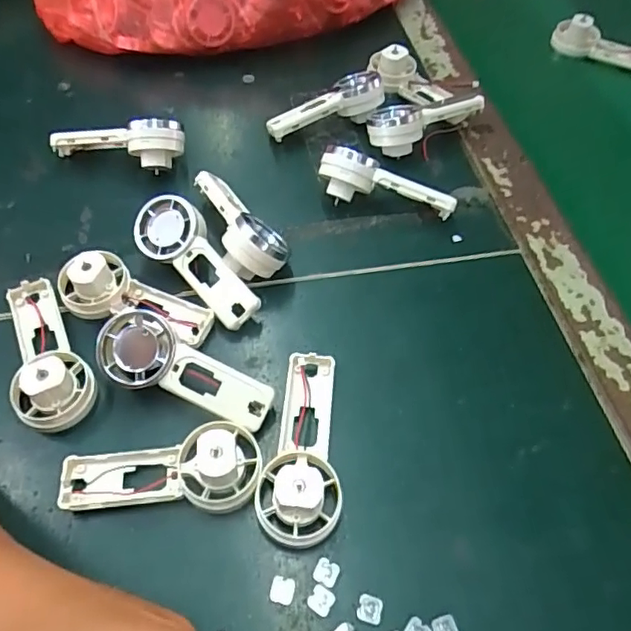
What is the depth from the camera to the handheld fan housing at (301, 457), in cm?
27.2
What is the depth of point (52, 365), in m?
0.28
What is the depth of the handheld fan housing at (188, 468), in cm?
26.1
